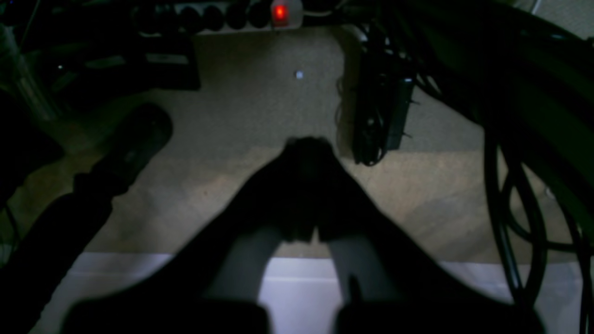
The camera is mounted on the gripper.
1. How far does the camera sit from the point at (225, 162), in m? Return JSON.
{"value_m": 0.818}
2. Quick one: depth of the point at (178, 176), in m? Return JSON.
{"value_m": 0.862}
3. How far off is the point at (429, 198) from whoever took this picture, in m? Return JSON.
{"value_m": 0.894}
